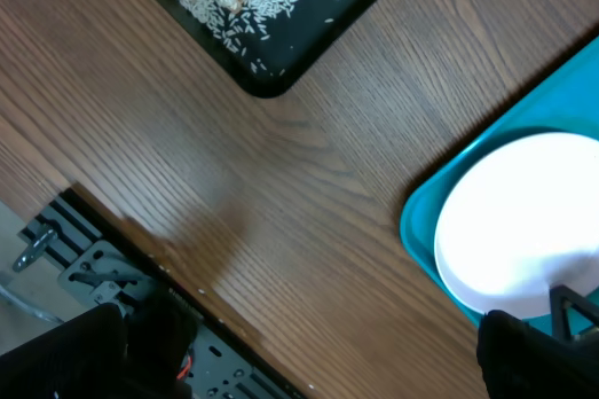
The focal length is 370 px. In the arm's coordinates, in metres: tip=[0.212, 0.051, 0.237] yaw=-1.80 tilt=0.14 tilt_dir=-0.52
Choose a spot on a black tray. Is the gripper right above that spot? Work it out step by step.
Black tray: pixel (281, 55)
Going straight down, the gripper lands at: (291, 143)
Gap right in the image ~ -0.009 m
Gap up in the image ~ 0.074 m
Image right, in the arm's axes = (cos(yaw), sin(yaw)) = (cos(-1.80), sin(-1.80)) = (-0.227, -0.974)
Image up, in the arm's axes = (-sin(yaw), cos(yaw)) = (0.974, -0.227)
Move = gap right * image right + gap up * image up = -0.009 * (-0.227, -0.974) + 0.074 * (0.974, -0.227) = (0.074, -0.008) m
New position = tip + move = (0.212, 0.051) + (0.074, -0.008) = (0.286, 0.043) m
Length of the move = sqrt(0.074**2 + (-0.008)**2) = 0.074 m
Lined up (within 0.02 m)? 0.074 >= 0.02, so no
